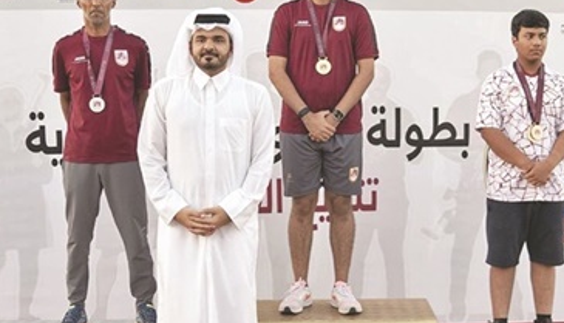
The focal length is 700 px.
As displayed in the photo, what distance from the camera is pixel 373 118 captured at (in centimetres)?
439

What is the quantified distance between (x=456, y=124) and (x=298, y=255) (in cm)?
155

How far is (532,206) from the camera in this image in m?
3.31

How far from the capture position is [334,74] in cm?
333

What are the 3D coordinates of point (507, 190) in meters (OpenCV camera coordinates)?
(1.01, 0.13, 3.26)

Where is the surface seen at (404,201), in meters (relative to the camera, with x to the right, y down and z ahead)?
(0.75, 0.25, 4.42)

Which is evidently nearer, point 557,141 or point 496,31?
point 557,141

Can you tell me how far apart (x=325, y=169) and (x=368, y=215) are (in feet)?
3.62

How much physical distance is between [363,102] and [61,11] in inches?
75.1

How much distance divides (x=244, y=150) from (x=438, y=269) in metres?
2.02

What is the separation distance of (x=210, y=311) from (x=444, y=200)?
6.85 ft

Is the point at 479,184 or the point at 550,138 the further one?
the point at 479,184

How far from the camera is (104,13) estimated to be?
124 inches

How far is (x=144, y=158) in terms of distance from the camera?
9.63 ft

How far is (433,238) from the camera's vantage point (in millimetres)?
4445

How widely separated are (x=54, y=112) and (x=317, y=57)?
1.73 m

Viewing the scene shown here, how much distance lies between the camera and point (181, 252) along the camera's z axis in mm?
2892

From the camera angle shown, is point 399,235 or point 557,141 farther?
point 399,235

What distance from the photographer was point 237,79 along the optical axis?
118 inches

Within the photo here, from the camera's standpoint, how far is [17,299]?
4101 millimetres

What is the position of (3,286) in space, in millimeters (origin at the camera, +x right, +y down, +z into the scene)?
(-1682, 757, 4092)
